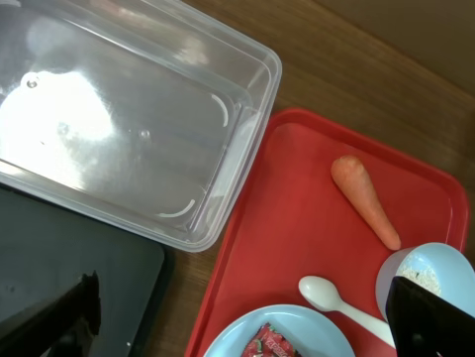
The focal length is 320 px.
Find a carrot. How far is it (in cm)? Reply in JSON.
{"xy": [351, 178], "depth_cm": 36.0}
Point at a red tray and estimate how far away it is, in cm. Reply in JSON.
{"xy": [299, 234], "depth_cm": 37.2}
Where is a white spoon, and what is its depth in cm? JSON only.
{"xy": [319, 291], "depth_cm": 35.6}
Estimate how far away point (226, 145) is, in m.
0.36
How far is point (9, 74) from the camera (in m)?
0.32
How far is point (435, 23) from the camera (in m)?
0.39
